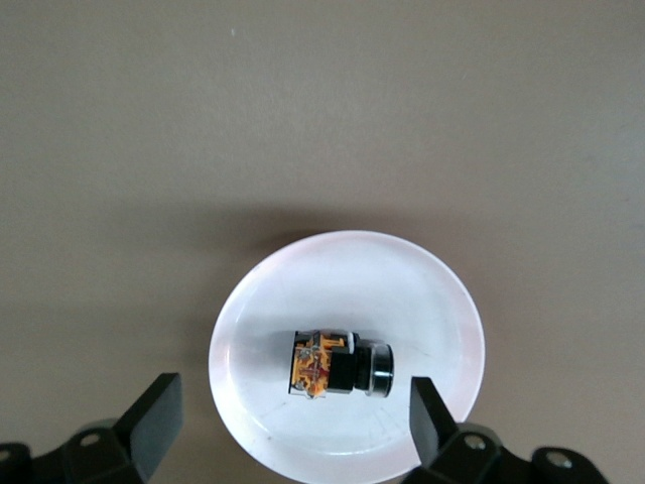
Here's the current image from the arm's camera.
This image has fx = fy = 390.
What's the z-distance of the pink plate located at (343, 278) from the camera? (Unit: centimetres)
Approximately 26.4 centimetres.

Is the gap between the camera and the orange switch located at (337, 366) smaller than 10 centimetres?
No

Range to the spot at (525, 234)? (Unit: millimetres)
About 271 millimetres from the camera.

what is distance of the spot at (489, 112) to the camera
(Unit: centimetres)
The camera is 25.4 centimetres from the spot at (489, 112).

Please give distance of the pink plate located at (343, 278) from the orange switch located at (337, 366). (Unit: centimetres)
~5.7 centimetres

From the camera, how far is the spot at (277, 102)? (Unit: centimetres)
Looks like 24.3 centimetres.

